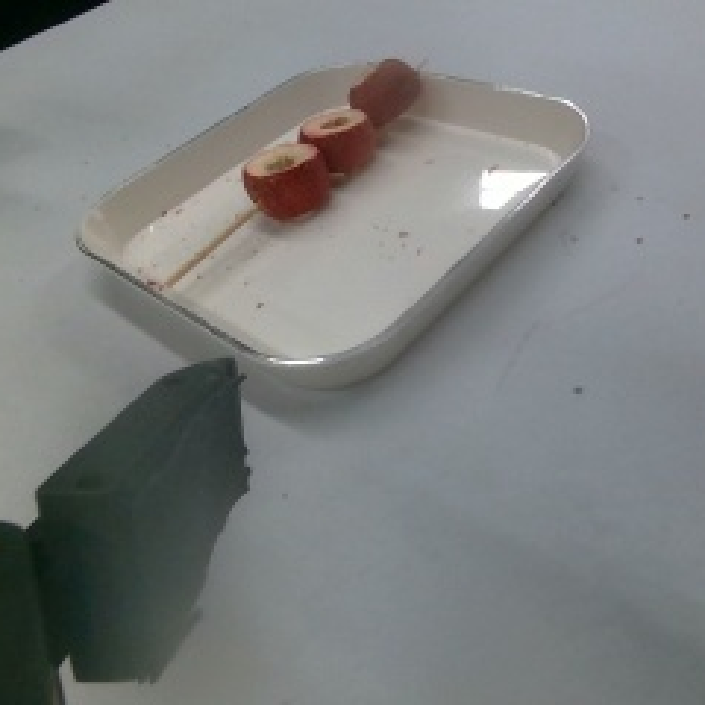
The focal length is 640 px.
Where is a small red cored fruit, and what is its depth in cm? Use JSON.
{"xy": [286, 168], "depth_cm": 22.5}
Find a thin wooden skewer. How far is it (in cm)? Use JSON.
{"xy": [245, 215], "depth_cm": 24.3}
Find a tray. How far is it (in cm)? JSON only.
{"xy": [318, 289], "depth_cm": 20.8}
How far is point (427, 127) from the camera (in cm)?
26.9
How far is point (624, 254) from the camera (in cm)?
19.8
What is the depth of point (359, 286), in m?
0.206
